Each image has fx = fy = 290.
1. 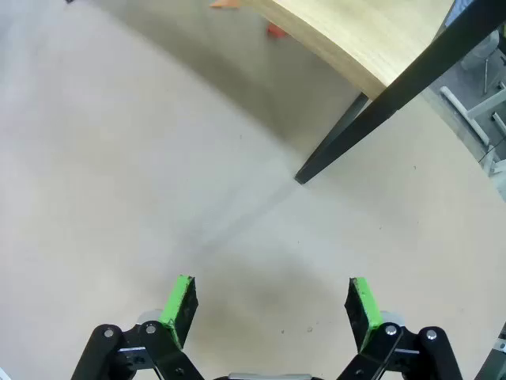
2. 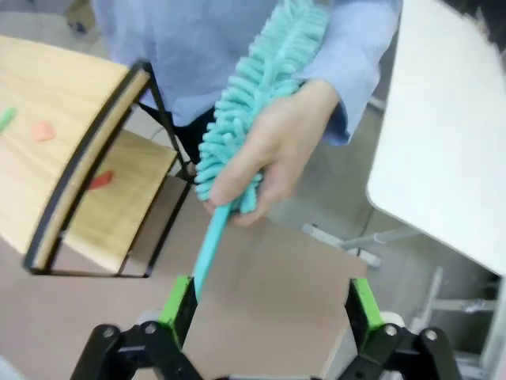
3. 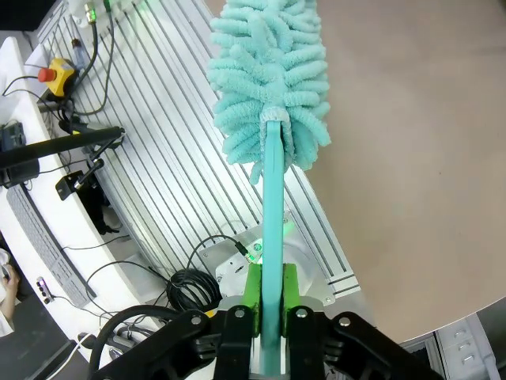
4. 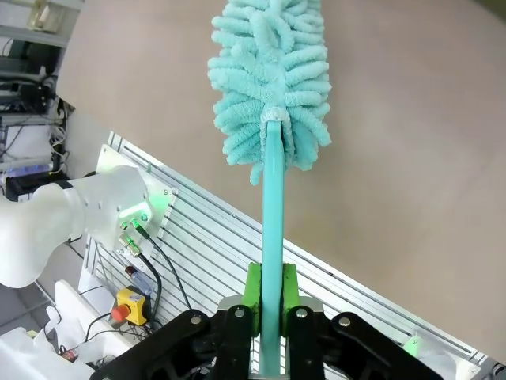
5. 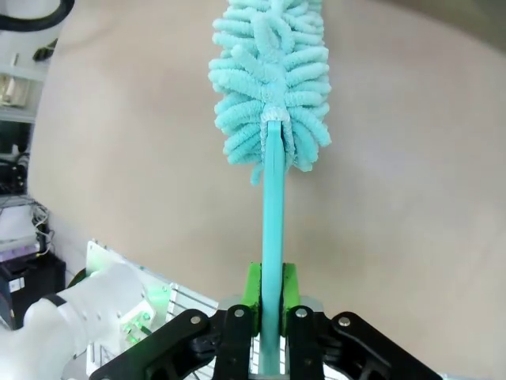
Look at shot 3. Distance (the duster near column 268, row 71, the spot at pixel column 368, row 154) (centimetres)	27.4
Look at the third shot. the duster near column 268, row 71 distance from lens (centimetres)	12.7
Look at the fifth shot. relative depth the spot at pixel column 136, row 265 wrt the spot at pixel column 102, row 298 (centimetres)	9.7
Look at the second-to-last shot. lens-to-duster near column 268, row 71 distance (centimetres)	12.4
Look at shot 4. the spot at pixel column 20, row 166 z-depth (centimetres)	157.6
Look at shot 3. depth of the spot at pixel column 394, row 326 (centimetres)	42.6
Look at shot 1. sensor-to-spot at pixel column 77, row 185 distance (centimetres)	24.2
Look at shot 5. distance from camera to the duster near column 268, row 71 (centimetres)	12.0
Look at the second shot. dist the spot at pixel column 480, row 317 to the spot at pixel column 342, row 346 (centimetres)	115.6
